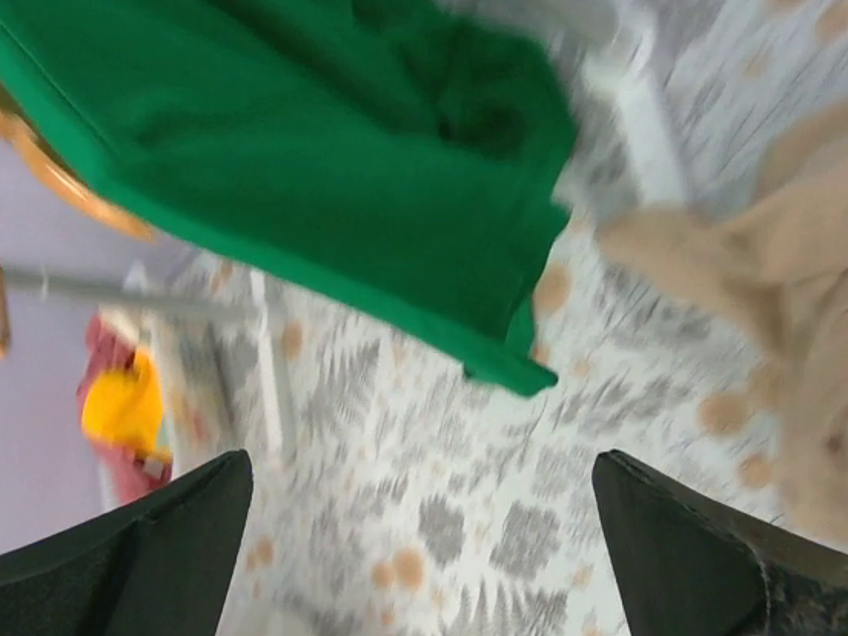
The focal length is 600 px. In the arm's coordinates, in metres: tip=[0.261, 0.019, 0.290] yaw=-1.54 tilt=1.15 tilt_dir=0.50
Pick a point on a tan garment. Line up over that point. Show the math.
Tan garment: at (807, 269)
Going straight down, the gripper lands at: (783, 430)
Error right in the picture ≈ 0.048 m
Error up in the picture ≈ 0.065 m
Picture right, in the arm's axes = (cos(yaw), sin(yaw)) = (cos(-1.54), sin(-1.54)) = (0.031, -1.000)
Picture up, in the arm's axes = (-sin(yaw), cos(yaw)) = (1.000, 0.031)
Move = error right * picture right + error up * picture up = 0.048 * (0.031, -1.000) + 0.065 * (1.000, 0.031) = (0.066, -0.046) m
Target = tip + move = (0.261, 0.019) + (0.066, -0.046) = (0.327, -0.027) m
Distance to move = sqrt(0.066^2 + (-0.046)^2) = 0.080 m
Lined up to begin with (within 0.02 m)? 0.080 >= 0.02, so no
